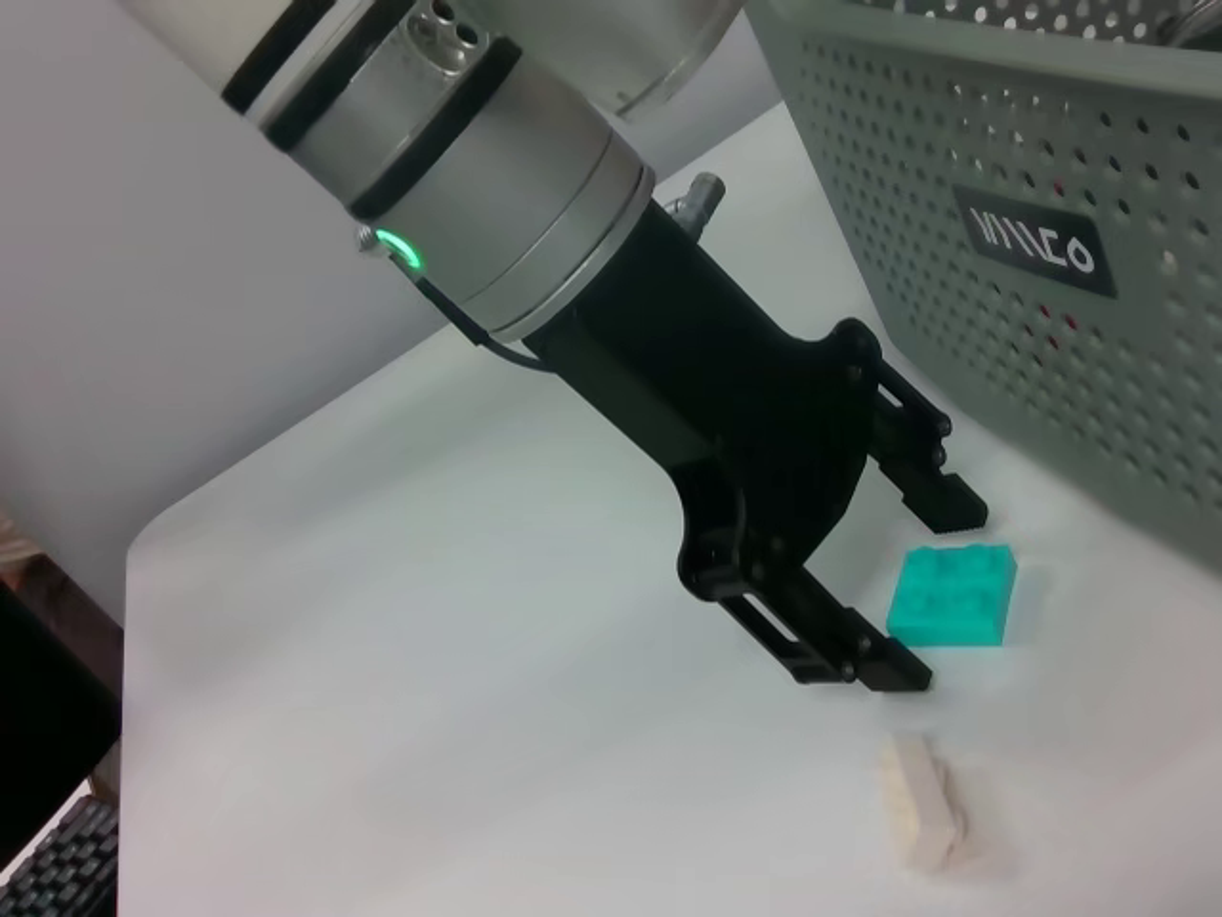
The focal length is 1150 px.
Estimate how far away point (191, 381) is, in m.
0.68
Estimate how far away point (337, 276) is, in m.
0.69
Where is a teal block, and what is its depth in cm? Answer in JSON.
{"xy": [951, 593], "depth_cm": 34.0}
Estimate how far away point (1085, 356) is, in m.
0.29
